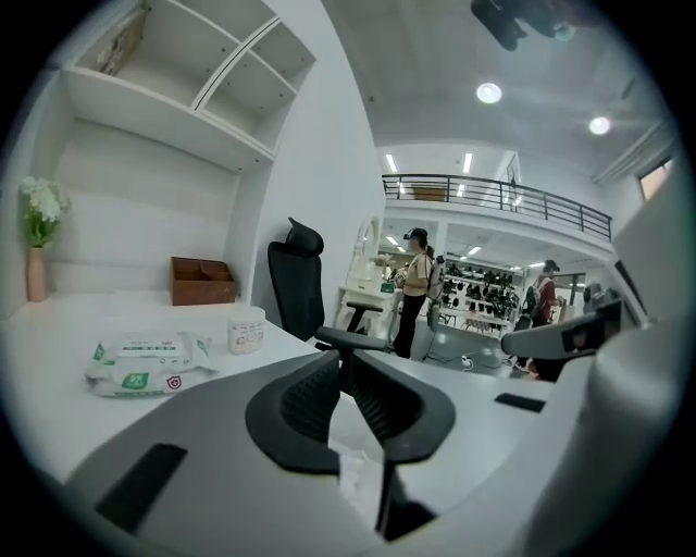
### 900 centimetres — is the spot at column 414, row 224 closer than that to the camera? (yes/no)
yes

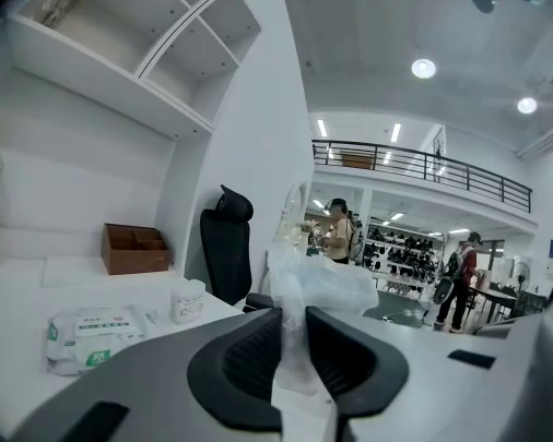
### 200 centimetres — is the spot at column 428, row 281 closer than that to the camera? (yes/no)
no

